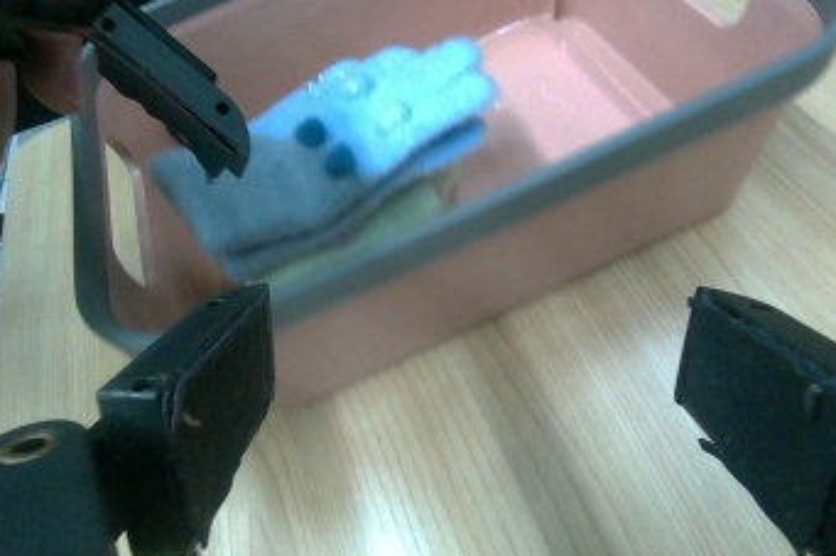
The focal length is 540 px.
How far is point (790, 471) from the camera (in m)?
0.070
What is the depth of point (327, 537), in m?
0.202
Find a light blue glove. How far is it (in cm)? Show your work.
Pixel: (378, 123)
Edge pixels: (191, 228), (485, 75)
Size in the image = sqrt((485 - 191)^2 + (228 - 75)^2) = 331 px
Actual size ≈ 11.9 cm
Depth = focal length * actual size / size in the image = 540 * 11.9 / 331 = 19.4 cm
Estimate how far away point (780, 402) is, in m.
0.071
